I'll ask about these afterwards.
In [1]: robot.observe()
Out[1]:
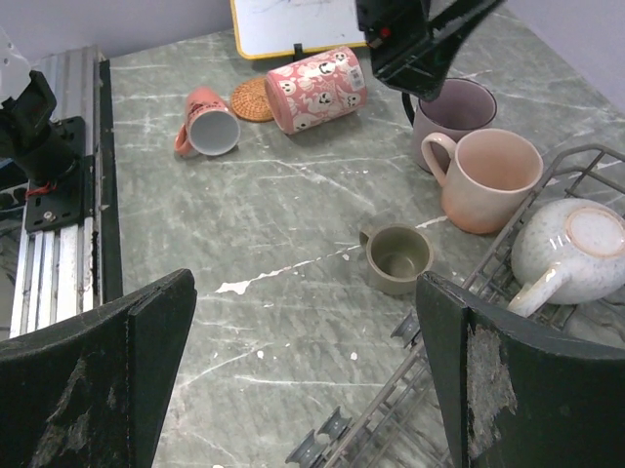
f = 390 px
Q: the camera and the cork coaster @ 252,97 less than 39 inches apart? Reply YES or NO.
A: YES.
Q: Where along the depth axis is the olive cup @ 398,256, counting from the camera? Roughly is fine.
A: 17 inches.
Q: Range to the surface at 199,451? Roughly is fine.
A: 14 inches.
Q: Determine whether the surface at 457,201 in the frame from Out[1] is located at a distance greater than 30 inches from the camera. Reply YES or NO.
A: NO.
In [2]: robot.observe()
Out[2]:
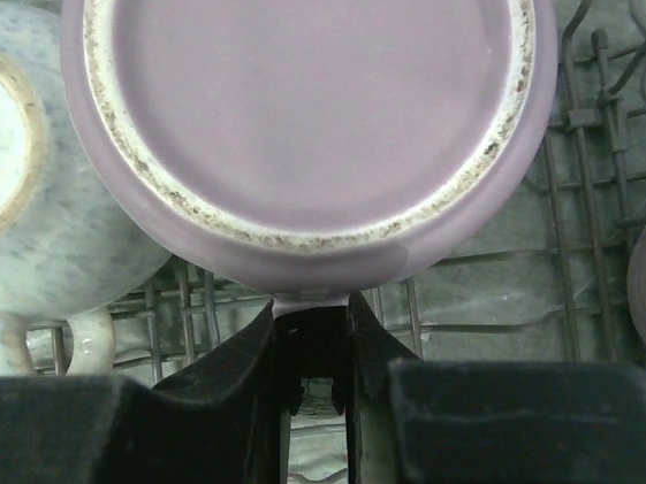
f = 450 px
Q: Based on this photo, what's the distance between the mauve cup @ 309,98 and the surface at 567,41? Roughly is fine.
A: 7 inches.
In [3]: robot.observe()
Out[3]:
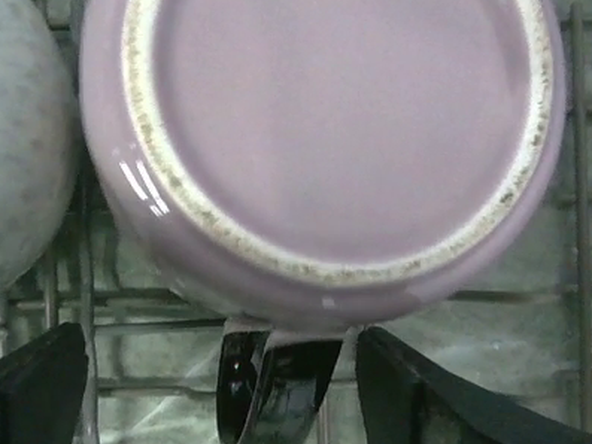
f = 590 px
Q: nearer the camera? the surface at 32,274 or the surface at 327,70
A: The surface at 327,70.
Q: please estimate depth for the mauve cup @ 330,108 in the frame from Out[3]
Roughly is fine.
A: 4 inches.
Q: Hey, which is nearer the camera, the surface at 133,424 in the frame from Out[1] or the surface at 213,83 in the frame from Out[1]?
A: The surface at 133,424 in the frame from Out[1].
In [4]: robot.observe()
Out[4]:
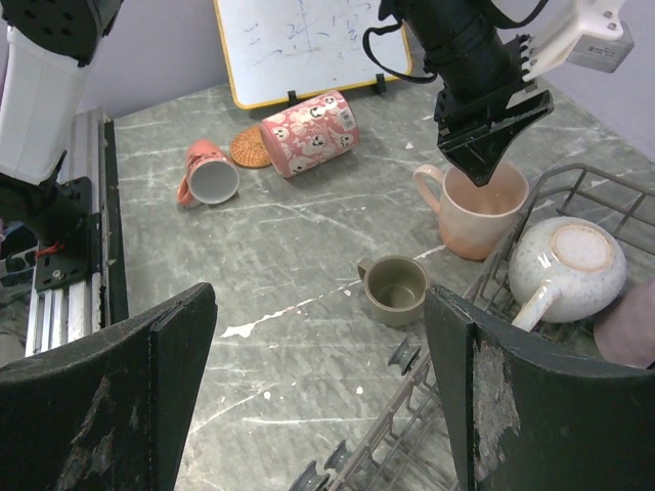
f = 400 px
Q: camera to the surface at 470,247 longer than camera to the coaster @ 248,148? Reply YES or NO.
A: NO.
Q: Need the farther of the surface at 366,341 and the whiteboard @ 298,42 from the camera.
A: The whiteboard @ 298,42.
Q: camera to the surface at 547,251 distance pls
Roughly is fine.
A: 14 inches.
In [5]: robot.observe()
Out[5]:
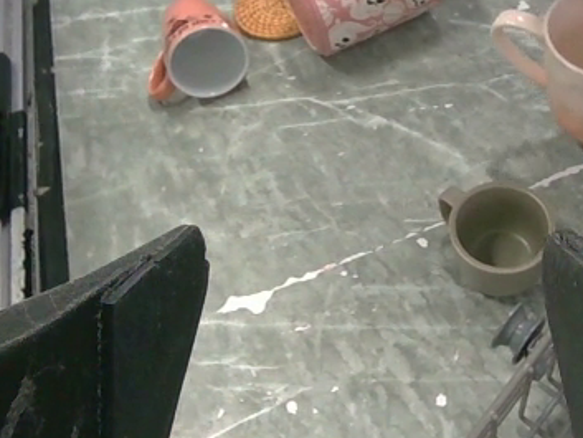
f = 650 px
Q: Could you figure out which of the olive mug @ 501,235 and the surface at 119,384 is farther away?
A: The olive mug @ 501,235.
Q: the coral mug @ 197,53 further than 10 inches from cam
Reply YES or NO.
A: YES.
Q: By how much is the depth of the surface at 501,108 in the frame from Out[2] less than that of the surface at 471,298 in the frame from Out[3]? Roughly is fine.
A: 4 inches.
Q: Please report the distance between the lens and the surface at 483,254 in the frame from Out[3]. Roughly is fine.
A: 4 inches.
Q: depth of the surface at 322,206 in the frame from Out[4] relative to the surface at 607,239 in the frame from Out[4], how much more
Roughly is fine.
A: 8 inches.
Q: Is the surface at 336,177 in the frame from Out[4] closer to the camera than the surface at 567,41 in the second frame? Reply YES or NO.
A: NO.
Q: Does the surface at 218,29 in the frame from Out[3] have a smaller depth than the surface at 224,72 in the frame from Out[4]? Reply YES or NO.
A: YES.
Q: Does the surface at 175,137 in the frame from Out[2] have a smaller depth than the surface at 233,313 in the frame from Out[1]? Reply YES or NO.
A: YES.
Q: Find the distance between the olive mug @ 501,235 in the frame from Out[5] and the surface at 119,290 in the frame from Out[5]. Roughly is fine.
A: 14 inches.
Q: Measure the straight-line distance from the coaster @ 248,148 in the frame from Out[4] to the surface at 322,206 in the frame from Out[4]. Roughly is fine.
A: 7 inches.
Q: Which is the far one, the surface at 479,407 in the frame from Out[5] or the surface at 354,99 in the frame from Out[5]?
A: The surface at 354,99 in the frame from Out[5].
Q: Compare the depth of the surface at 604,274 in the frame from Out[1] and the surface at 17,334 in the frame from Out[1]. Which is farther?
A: The surface at 17,334 in the frame from Out[1].
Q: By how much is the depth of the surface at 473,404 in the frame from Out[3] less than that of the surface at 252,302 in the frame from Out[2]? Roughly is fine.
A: 4 inches.
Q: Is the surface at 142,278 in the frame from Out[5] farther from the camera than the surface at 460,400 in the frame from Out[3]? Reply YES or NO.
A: YES.
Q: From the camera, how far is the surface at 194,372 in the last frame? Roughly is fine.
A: 18 inches.
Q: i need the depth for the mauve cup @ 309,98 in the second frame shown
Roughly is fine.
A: 3 inches.
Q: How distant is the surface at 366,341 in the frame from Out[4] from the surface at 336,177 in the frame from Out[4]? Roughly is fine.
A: 10 inches.
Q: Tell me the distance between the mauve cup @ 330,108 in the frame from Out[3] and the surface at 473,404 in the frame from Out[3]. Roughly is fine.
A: 2 inches.
